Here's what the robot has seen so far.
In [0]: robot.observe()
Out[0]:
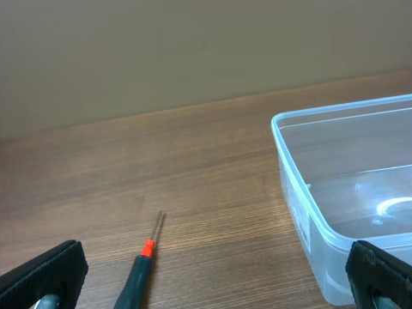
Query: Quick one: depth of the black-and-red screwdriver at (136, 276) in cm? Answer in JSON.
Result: {"answer_cm": 26.9}
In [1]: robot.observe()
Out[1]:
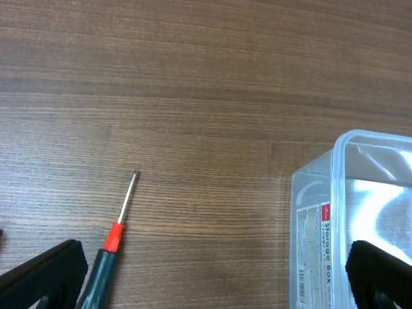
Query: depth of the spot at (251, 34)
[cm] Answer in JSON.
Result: {"answer_cm": 33.2}
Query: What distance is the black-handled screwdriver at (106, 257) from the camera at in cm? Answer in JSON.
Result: {"answer_cm": 22.8}
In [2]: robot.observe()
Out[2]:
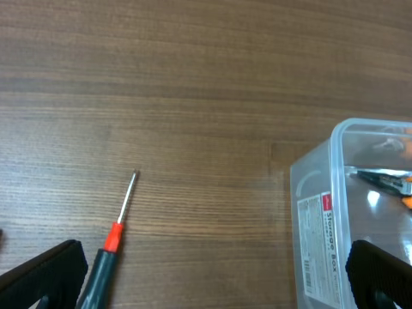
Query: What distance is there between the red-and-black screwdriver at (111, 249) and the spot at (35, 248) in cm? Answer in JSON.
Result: {"answer_cm": 6.4}
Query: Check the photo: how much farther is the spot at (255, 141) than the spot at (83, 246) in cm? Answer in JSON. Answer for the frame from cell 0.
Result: {"answer_cm": 12.8}
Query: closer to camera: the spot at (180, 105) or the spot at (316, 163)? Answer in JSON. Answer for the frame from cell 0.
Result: {"answer": "spot at (316, 163)"}
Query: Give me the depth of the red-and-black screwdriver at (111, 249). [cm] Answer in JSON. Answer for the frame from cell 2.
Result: {"answer_cm": 23.2}
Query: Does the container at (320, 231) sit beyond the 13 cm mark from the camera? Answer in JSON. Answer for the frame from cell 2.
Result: {"answer": true}
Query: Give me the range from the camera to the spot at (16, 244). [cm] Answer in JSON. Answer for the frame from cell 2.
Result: {"answer_cm": 23.5}
